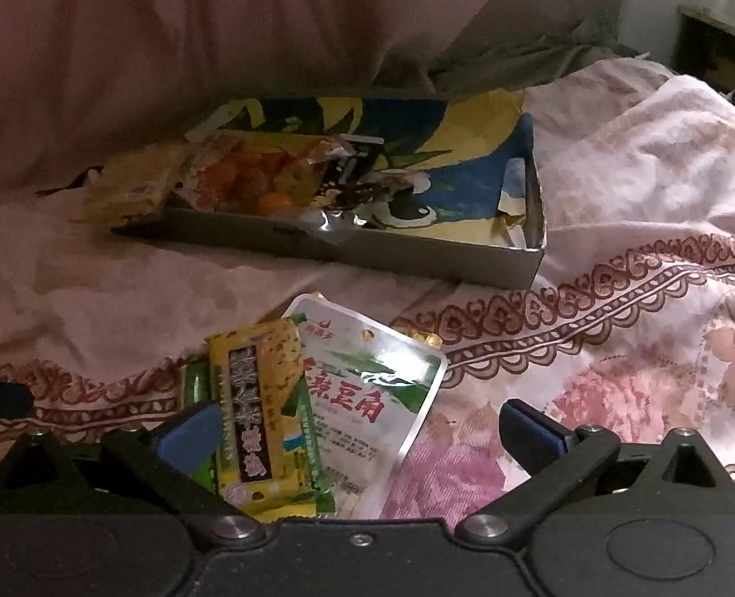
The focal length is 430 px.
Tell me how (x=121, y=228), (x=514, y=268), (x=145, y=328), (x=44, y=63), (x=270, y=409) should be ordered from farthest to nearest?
(x=44, y=63)
(x=121, y=228)
(x=514, y=268)
(x=145, y=328)
(x=270, y=409)

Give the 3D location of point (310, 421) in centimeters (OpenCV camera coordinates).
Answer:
(-2.7, 5.9, 20.0)

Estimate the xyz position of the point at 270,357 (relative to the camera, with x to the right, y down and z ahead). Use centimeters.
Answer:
(-4.9, 3.0, 21.5)

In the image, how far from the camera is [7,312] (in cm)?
23.0

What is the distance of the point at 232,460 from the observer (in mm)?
190

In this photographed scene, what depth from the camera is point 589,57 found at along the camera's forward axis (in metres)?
0.494

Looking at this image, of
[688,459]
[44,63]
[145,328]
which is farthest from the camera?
[44,63]

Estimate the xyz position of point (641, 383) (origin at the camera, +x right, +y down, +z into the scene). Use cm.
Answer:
(18.6, 5.7, 24.5)

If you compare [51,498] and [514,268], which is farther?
[514,268]

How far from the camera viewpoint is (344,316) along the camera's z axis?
253mm

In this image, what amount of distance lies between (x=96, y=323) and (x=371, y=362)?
175mm

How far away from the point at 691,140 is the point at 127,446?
1.654ft

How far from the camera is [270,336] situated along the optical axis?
222mm

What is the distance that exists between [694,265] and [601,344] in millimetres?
120

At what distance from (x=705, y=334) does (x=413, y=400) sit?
223 mm

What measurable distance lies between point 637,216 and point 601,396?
163 millimetres

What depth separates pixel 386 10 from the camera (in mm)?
374

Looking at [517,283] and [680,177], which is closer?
[517,283]

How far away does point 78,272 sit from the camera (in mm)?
262

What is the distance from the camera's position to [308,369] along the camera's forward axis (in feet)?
0.748

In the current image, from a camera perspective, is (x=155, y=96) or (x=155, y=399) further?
(x=155, y=96)

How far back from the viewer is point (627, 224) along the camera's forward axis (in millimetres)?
285

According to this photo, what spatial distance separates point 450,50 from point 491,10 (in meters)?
0.103
